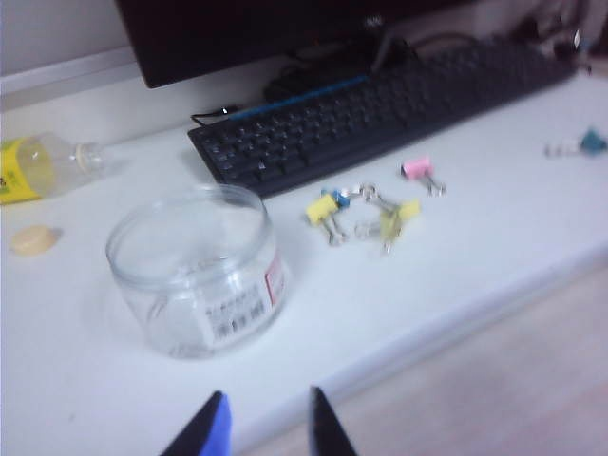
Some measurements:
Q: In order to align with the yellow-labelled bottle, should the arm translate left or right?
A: left
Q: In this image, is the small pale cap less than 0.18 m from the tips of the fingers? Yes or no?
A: No
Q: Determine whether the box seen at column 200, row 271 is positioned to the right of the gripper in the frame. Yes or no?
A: No
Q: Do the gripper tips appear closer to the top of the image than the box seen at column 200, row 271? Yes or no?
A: No
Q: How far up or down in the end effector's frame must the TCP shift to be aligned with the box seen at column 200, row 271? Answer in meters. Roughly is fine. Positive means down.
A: 0.05
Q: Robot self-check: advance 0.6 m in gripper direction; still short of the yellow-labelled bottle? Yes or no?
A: No
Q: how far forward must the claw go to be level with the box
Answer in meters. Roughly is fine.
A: 0.13
